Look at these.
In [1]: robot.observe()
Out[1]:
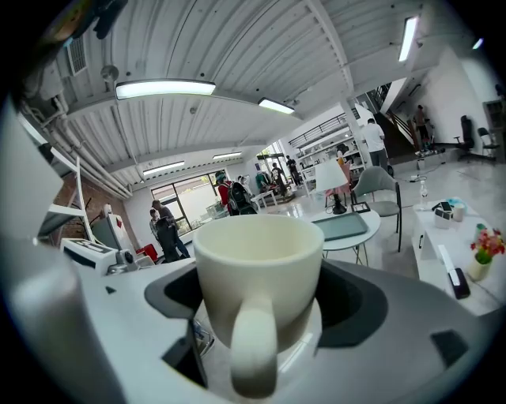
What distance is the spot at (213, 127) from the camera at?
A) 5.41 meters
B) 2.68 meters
B) 2.68 meters
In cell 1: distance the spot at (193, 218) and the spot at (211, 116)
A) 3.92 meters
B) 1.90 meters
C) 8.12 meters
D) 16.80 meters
A) 3.92 meters
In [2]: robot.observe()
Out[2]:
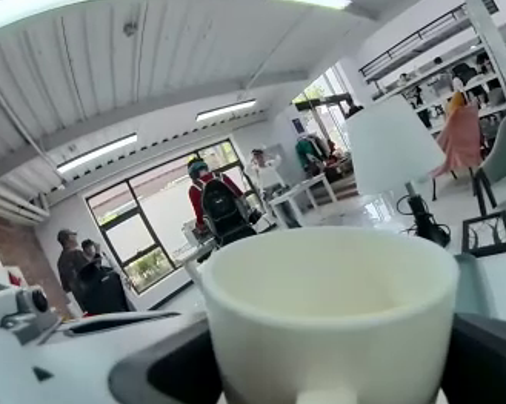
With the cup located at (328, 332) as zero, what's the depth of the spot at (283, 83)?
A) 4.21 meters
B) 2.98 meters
A) 4.21 meters
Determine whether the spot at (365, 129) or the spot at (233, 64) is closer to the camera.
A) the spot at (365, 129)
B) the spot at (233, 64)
A) the spot at (365, 129)
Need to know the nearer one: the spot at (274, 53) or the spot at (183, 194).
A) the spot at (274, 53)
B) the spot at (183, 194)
A) the spot at (274, 53)
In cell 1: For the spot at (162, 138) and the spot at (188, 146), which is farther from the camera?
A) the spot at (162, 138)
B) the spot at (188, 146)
B) the spot at (188, 146)
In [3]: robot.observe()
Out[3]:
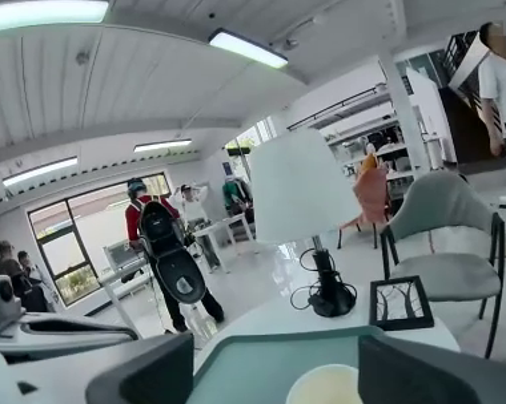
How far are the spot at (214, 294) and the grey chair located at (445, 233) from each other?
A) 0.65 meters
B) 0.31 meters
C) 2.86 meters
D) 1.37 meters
C) 2.86 meters
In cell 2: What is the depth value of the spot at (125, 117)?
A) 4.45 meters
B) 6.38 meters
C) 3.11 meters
C) 3.11 meters
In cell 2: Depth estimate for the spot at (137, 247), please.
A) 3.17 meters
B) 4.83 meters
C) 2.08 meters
B) 4.83 meters
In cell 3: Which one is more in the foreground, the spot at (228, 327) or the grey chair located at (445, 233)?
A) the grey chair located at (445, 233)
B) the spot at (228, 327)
B) the spot at (228, 327)
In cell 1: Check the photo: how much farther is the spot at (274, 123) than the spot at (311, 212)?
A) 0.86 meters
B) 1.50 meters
A) 0.86 meters
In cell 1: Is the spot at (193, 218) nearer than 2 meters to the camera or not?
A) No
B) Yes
A) No
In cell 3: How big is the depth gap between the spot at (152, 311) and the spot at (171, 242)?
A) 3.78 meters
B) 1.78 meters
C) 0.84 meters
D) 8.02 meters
C) 0.84 meters
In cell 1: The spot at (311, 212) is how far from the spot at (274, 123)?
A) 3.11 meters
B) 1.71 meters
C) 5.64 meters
A) 3.11 meters
